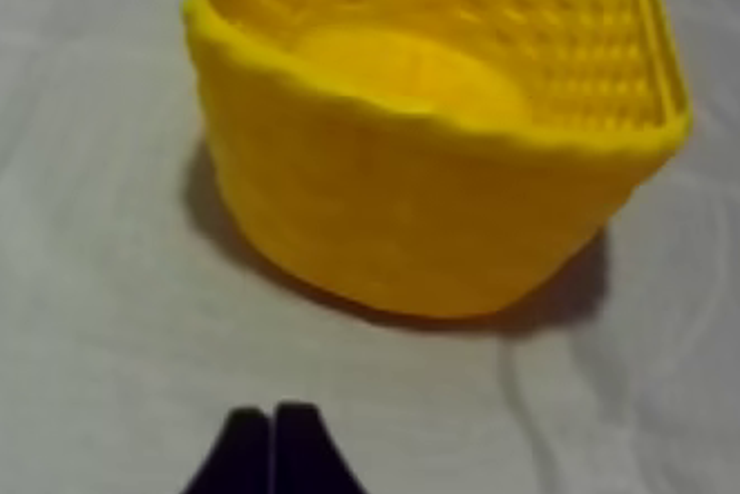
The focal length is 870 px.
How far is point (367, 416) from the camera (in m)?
0.306
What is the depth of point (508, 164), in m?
0.263
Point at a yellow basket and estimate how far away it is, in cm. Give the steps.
Location: (434, 162)
Endpoints: (187, 5), (656, 167)
Size in the image = √((656 − 187)² + (167 − 5)²) = 496 px
Actual size ≈ 16.4 cm
Depth = focal length × actual size ÷ size in the image = 870 × 16.4 ÷ 496 = 28.8 cm
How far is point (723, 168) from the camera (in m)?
0.448
